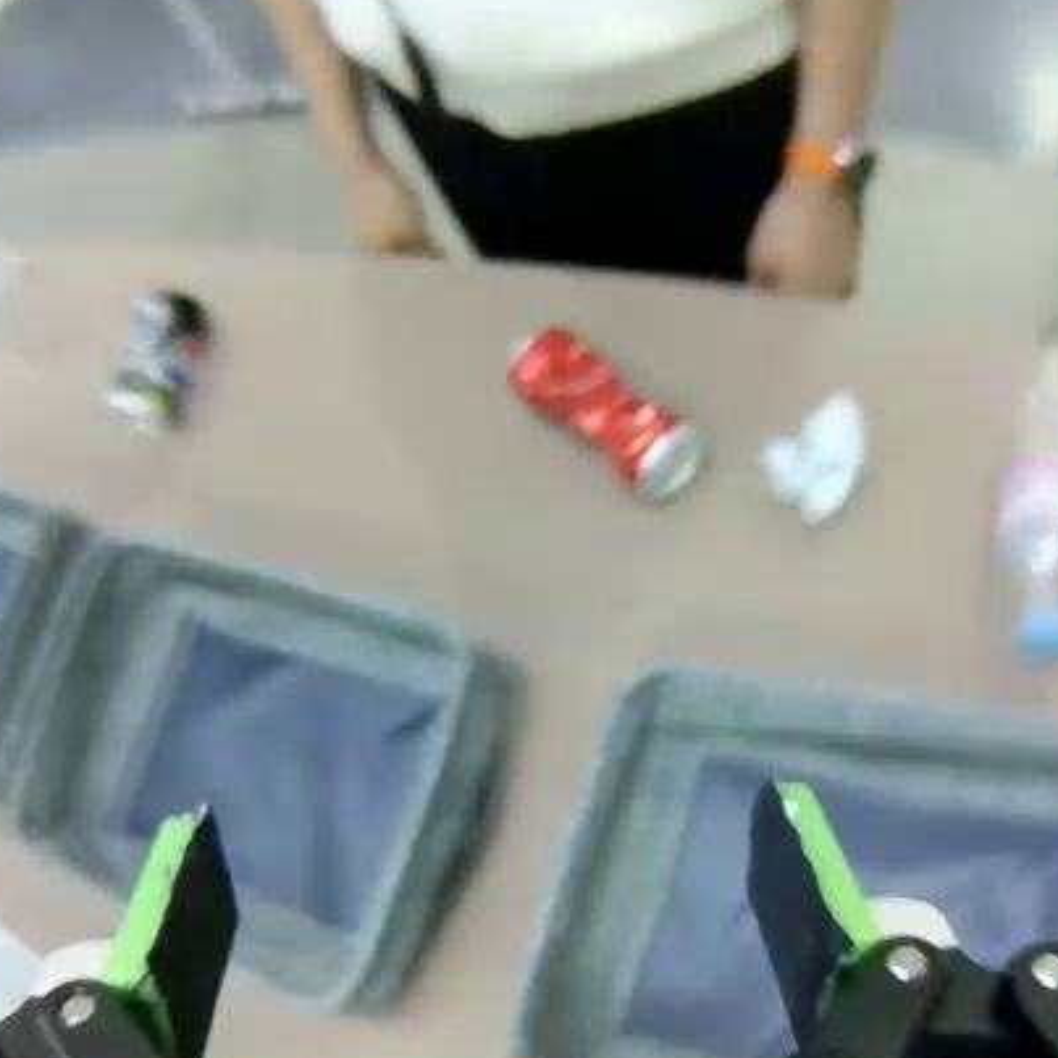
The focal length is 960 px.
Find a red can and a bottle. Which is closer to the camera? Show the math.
Red can: pixel (560, 374), depth: about 57.6 cm
Bottle: pixel (1046, 526), depth: about 43.5 cm
Comparison: 43.5 < 57.6
Closer to the camera: bottle
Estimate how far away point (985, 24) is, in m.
1.547
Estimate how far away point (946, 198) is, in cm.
157.0
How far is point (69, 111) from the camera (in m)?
2.862
